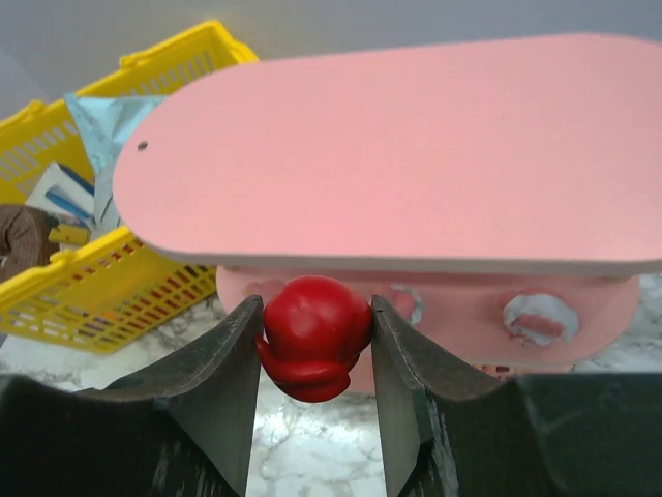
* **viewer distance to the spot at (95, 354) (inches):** 25
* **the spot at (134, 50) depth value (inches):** 27
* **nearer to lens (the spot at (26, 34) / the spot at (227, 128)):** spot at (227, 128)
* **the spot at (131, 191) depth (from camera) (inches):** 11
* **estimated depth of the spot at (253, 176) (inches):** 10
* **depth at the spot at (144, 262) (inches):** 20
